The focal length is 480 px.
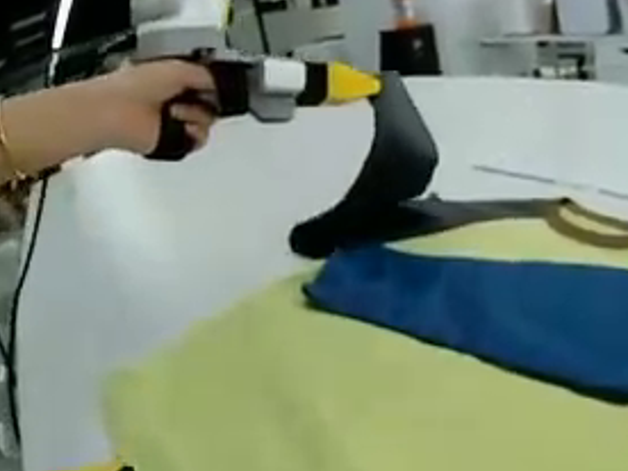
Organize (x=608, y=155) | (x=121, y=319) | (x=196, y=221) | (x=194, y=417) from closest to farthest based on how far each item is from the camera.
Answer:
(x=194, y=417), (x=121, y=319), (x=608, y=155), (x=196, y=221)

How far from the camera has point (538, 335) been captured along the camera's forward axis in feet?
0.88

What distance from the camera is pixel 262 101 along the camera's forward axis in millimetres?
326

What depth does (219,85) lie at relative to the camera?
0.32 meters

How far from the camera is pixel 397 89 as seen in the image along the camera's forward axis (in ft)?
1.15

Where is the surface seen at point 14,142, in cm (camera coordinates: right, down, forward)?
(-18.8, -5.8, 25.5)

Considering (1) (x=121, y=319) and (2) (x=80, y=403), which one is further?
(1) (x=121, y=319)

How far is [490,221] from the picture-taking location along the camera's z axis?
0.42 m

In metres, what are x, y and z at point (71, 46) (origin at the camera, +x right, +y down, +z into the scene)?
(-3.059, -2.294, 5.088)

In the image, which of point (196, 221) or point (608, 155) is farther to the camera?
point (196, 221)

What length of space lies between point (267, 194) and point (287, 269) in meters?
0.24

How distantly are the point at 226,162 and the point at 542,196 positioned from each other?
0.63 meters

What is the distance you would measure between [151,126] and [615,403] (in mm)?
328

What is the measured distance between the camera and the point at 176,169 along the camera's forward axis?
99.7 cm

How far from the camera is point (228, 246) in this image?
53.5cm

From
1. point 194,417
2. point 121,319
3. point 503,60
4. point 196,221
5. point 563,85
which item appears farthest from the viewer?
point 503,60

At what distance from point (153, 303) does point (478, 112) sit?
670mm

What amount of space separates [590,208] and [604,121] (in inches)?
13.45

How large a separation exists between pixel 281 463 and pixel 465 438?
3.91 inches

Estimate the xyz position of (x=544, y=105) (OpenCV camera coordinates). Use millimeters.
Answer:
(425, -250, 808)

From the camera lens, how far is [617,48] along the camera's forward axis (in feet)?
6.18

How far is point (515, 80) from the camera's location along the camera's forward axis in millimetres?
1100
